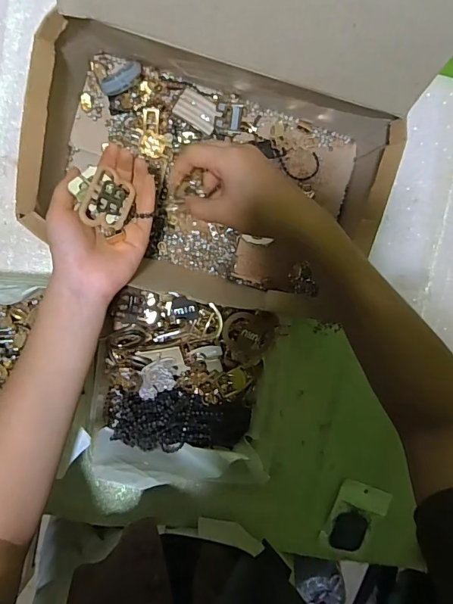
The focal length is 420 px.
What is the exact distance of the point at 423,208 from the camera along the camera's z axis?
0.505 meters

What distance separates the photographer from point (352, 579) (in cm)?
111.0

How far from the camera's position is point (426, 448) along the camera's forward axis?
317 mm

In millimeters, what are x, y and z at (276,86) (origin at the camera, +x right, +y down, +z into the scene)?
(48, -207, 406)

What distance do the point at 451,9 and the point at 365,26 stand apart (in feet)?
0.191

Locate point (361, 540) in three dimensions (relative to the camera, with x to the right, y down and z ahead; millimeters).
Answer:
(170, 300, 533)

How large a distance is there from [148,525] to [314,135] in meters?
0.448

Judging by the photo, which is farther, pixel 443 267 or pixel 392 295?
pixel 443 267

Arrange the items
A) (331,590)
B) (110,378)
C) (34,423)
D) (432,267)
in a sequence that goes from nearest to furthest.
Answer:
1. (34,423)
2. (110,378)
3. (432,267)
4. (331,590)

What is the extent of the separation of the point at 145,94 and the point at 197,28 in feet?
0.408

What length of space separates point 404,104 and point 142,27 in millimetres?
238

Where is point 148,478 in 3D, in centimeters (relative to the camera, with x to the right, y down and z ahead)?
(-7.9, 18.0, 43.1)

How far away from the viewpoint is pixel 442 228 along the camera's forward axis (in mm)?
509

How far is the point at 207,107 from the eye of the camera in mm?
459

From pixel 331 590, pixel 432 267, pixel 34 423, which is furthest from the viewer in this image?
pixel 331 590

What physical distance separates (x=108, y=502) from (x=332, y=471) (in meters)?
0.276

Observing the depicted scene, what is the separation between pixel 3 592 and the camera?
281mm

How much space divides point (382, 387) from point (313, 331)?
0.559 feet

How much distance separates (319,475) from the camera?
52.6cm

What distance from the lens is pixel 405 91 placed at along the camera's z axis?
36.4 centimetres

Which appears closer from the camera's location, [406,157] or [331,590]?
[406,157]

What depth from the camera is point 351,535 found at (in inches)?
21.07
